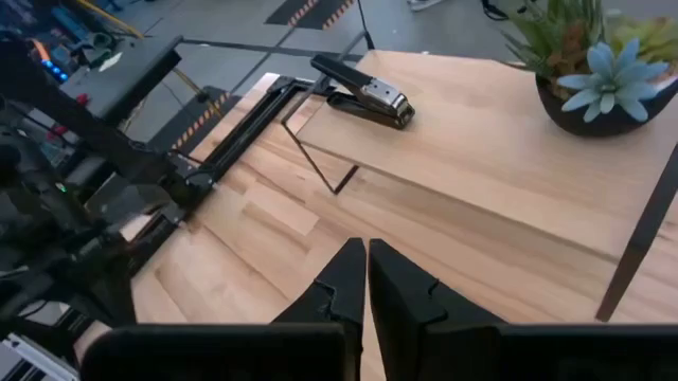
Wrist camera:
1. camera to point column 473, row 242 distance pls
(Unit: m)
About 0.459 m.
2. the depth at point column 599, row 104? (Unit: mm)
About 248 mm.
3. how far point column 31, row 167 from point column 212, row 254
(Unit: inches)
About 15.5 in.
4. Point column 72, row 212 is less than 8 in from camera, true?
Nope.
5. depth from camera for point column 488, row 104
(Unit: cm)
About 38.8 cm.
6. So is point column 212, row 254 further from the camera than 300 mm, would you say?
Yep.
